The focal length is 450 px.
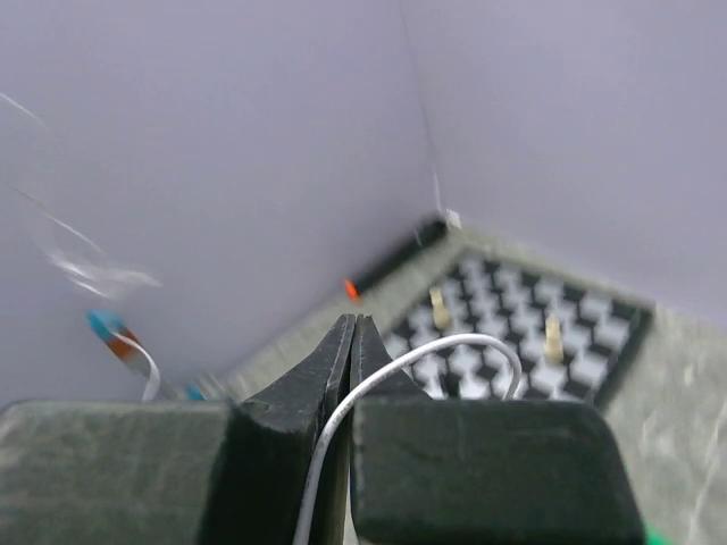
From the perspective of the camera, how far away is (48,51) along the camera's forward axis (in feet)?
1.615

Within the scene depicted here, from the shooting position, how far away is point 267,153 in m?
0.696

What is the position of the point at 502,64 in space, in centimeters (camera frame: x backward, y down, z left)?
(-63.6, -29.6, -18.7)

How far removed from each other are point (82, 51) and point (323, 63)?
0.326 meters

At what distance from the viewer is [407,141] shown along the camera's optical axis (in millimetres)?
854

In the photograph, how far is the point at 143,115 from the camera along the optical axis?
57.2cm

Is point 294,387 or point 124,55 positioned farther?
point 124,55

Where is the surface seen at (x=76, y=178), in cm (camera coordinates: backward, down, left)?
(-55.3, -11.5, 37.0)

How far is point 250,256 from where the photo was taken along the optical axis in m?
0.742

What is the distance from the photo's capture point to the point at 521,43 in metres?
0.592

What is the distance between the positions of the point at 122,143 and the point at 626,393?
2.344 feet

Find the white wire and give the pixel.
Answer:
(458, 340)

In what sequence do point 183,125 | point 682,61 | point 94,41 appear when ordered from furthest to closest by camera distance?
1. point 183,125
2. point 94,41
3. point 682,61

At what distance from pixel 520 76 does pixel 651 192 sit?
0.234 meters

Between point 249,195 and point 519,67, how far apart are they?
44.0cm

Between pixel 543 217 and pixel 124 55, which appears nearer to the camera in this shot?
pixel 124 55

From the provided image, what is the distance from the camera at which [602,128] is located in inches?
22.36

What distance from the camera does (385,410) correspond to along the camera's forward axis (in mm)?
34
